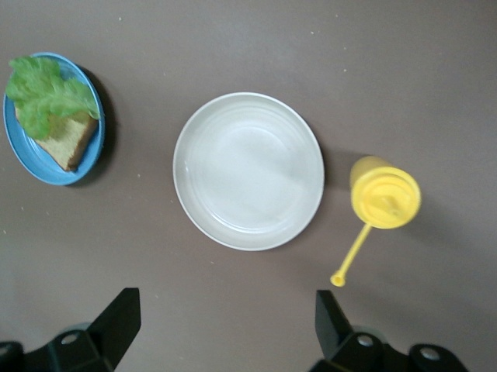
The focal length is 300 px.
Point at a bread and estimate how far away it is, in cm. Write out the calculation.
Location: (66, 143)
Endpoints: (52, 127), (86, 148)
Size in pixels = sqrt((86 - 52)^2 + (148 - 127)^2) = 40 px
Physical size: about 6.2 cm
Depth = focal length * physical size / size in pixels = 300 * 6.2 / 40 = 46.5 cm
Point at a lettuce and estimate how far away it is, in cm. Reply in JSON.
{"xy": [36, 88], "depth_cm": 44.1}
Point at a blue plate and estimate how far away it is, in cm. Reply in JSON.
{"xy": [36, 160], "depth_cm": 49.6}
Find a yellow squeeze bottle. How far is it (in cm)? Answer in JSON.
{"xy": [385, 197], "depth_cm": 20.9}
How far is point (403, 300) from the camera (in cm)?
36.5
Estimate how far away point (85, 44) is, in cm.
44.7
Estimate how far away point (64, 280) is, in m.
0.544
